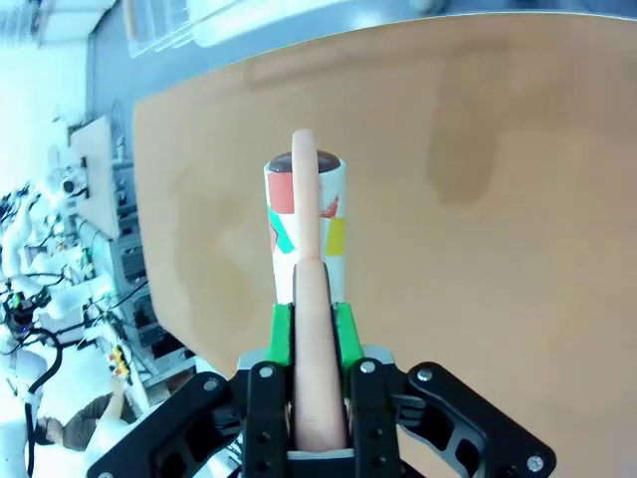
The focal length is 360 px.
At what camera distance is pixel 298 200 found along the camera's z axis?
16.6 centimetres

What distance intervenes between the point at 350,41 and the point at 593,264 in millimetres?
322

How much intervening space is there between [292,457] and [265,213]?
0.440 m

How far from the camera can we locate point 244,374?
10.9 cm

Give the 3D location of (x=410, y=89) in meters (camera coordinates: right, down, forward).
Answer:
(0.087, -0.150, 0.314)

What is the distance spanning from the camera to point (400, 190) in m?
0.349

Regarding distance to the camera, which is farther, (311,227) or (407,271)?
(407,271)

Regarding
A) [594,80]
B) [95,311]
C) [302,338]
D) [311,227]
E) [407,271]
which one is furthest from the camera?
[95,311]

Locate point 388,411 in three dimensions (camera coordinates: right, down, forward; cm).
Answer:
(1.9, 4.4, 8.9)

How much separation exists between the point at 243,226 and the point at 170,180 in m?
0.264

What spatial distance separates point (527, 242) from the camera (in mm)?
273

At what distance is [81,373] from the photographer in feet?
10.609

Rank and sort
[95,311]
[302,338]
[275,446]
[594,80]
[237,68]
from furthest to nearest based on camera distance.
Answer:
[95,311] > [237,68] > [594,80] > [302,338] > [275,446]

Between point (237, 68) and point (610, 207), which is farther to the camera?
point (237, 68)

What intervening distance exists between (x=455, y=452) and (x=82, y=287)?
1968mm

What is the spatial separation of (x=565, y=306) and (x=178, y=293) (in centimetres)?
74.7

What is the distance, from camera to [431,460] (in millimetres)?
388

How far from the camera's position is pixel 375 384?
0.099 m

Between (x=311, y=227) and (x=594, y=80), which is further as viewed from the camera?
(x=594, y=80)

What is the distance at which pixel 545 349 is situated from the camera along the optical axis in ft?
0.898

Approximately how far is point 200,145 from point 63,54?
5456mm

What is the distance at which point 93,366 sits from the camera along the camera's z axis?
3353 mm

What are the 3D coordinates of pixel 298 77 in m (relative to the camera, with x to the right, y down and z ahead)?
(-0.025, -0.206, 0.406)
